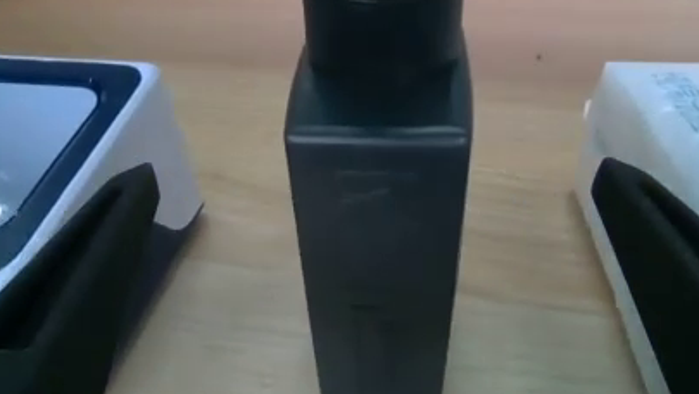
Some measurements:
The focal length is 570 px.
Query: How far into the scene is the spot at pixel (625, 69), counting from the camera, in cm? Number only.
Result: 18.9
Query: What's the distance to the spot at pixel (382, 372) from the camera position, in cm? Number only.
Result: 13.9
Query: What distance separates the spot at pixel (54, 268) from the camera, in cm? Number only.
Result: 8.9
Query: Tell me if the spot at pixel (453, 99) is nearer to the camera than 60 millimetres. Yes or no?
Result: no
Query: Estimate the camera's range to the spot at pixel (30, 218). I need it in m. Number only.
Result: 0.142
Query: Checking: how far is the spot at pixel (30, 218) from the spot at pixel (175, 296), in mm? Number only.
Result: 70
